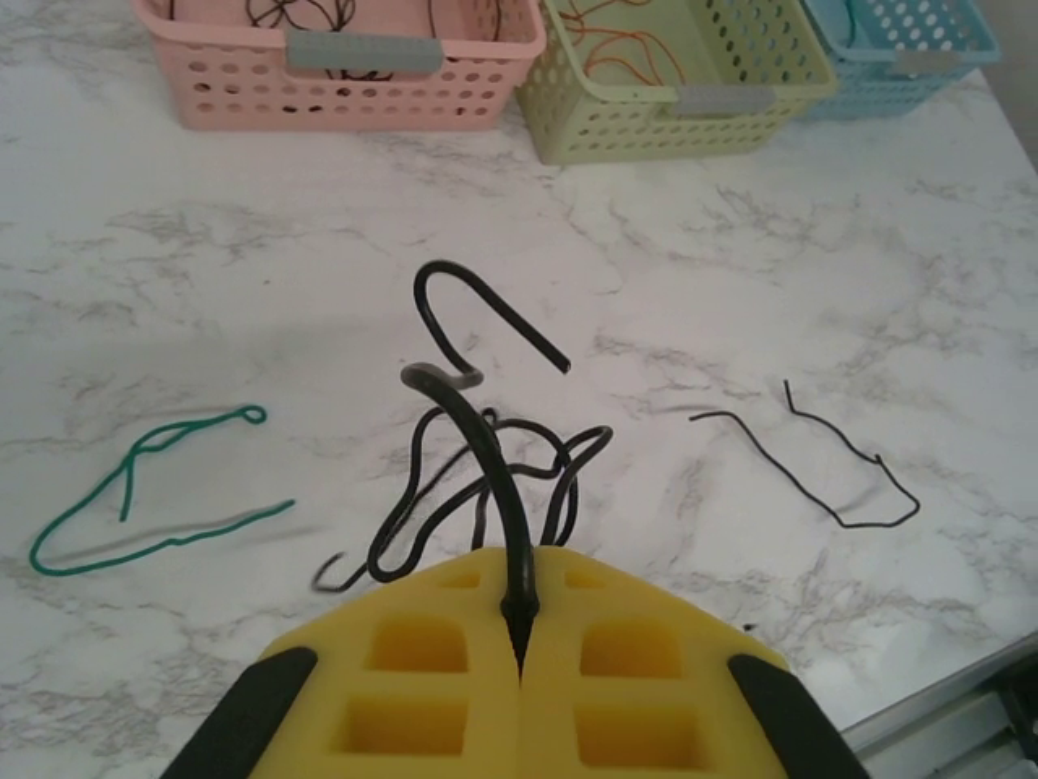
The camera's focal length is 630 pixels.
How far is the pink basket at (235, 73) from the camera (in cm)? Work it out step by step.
Physical size ≈ 19.5 cm
Edge pixels: (159, 65), (529, 65)
Size in the image = 529 − 159 = 370 px
Distance = focal length × physical size / size in the image = 630 × 19.5 / 370 = 33.2 cm
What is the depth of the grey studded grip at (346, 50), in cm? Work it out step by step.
Physical size ≈ 7.7 cm
Edge pixels: (287, 49), (441, 54)
Size in the image = √((441 − 287)² + (54 − 49)²) = 154 px
Distance = focal length × physical size / size in the image = 630 × 7.7 / 154 = 31.5 cm
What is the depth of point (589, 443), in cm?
37.8
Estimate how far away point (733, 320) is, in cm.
44.6
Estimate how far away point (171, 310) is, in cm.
32.8
